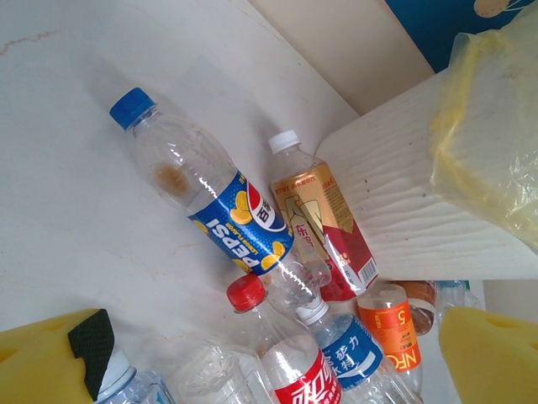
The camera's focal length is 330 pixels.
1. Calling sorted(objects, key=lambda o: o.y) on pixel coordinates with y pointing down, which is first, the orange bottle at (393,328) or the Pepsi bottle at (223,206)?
The Pepsi bottle
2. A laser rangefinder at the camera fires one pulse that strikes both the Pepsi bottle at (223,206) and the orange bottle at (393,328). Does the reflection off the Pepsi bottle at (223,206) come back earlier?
Yes
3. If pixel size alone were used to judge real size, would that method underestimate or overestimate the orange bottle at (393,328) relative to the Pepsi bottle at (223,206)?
Underestimate
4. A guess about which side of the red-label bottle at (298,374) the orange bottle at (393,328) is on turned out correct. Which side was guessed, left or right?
Right
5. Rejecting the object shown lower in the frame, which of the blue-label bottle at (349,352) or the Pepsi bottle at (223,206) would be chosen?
The Pepsi bottle
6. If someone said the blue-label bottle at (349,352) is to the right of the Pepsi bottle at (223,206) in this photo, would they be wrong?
No
